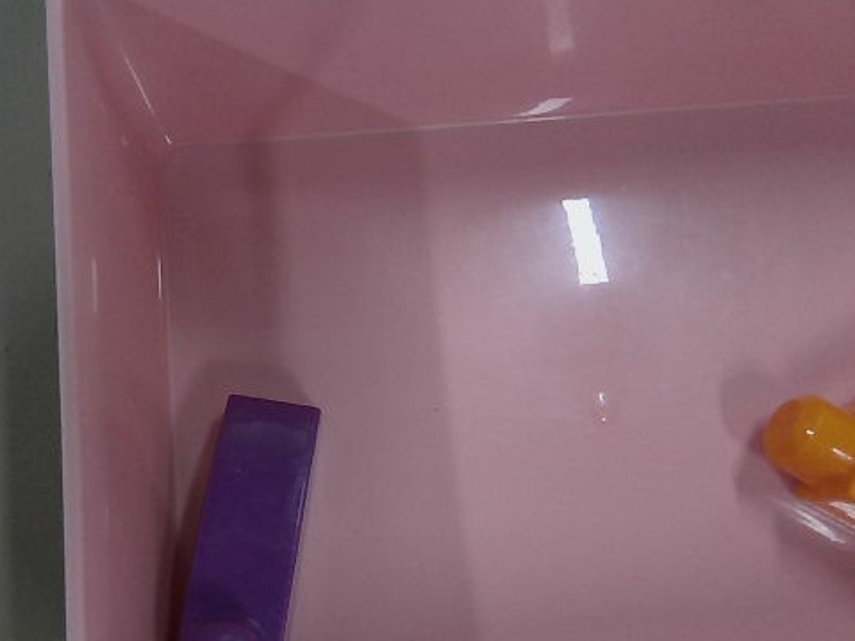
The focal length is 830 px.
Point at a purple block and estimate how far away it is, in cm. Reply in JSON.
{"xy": [231, 638], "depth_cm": 22.6}
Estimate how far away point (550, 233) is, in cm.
30.5
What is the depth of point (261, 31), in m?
0.245
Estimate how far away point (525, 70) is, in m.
0.279
